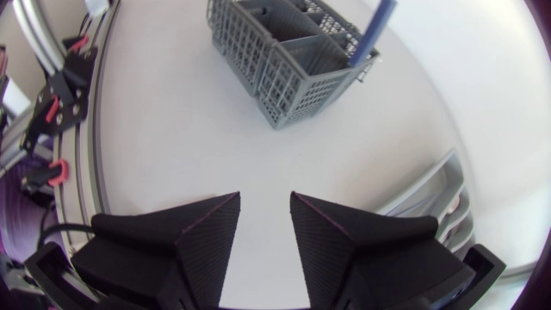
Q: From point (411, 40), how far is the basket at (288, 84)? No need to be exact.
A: Roughly 67 cm.
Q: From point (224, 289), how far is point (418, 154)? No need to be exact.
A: Roughly 43 cm.
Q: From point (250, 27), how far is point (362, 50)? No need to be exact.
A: Roughly 12 cm.
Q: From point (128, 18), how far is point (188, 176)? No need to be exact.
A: Roughly 43 cm.
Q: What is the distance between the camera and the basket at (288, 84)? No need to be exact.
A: Close to 19 cm.
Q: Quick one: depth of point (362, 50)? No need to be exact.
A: I'd estimate 16 cm.
